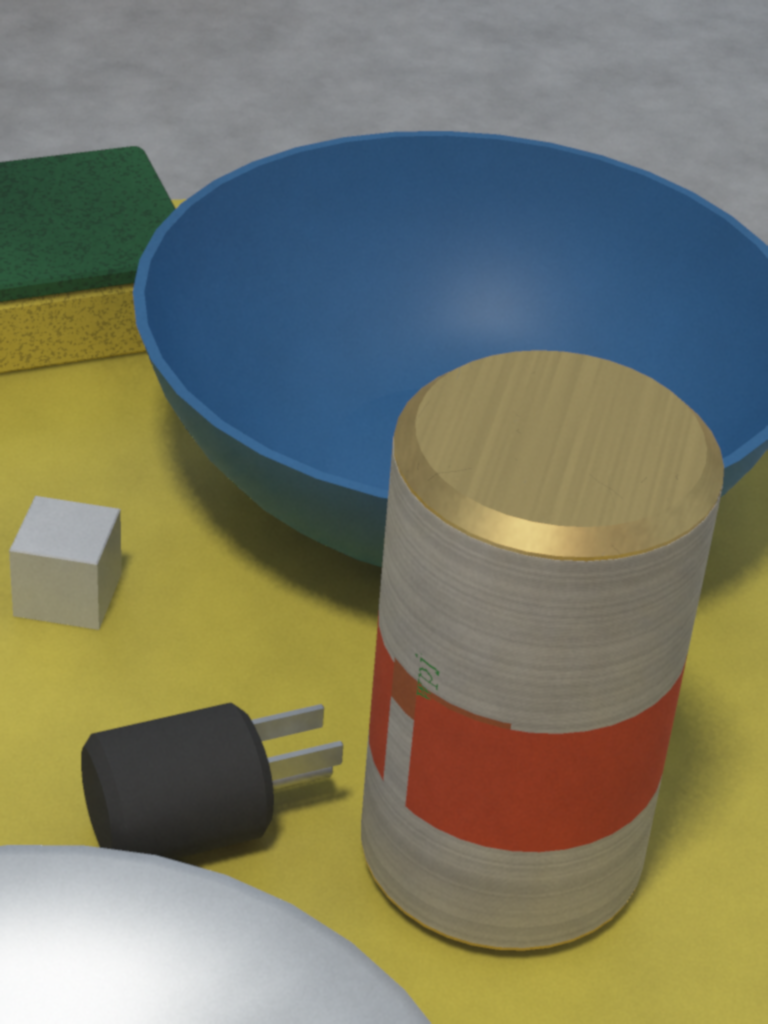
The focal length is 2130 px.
depth excess of the plug at 195,778 over pixel 564,607:
6.6 centimetres
the block at 66,562 z distance from camera:
53.5 centimetres
proximity winner the bowl at 426,290 vs the can at 531,642:
The can
depth of pixel 58,914:
45.6 centimetres
depth at pixel 163,170:
208.3 centimetres
measured depth of pixel 372,354:
63.8 centimetres
